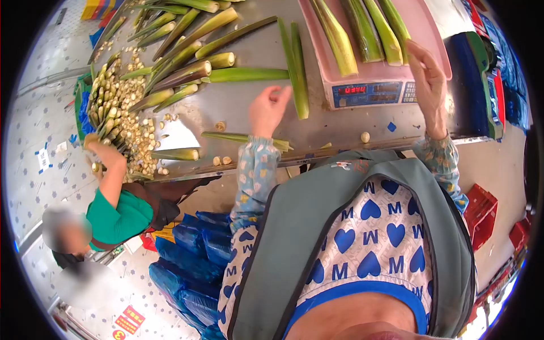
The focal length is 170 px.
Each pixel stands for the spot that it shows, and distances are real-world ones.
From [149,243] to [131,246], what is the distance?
67.5cm

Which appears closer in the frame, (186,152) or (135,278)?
(186,152)

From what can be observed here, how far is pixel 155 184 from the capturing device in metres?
0.66

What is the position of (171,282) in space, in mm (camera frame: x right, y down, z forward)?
(-604, 686, 736)

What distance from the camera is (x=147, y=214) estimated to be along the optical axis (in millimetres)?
601

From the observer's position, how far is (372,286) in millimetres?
115

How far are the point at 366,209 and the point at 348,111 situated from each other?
326 mm

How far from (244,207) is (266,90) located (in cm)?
26.6

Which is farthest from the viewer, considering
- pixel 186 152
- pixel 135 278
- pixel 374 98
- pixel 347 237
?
pixel 135 278

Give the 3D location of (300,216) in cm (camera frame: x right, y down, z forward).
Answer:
(3.3, 5.8, 19.9)

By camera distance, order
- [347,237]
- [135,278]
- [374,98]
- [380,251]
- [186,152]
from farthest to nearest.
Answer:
1. [135,278]
2. [186,152]
3. [374,98]
4. [347,237]
5. [380,251]

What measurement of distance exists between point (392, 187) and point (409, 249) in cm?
8.6

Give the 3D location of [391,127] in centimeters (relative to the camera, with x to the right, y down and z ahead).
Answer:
(33.5, -11.5, 39.1)

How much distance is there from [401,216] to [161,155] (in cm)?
80.3

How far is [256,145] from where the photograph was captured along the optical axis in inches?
13.82

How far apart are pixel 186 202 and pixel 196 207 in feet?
0.46

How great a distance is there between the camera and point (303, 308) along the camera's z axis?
0.426 feet

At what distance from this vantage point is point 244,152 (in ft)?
1.18

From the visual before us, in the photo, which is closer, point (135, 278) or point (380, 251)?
point (380, 251)

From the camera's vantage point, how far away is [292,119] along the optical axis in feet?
1.59

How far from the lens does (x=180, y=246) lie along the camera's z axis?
116.0 centimetres

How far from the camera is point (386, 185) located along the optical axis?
19.1cm

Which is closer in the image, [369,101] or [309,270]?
[309,270]
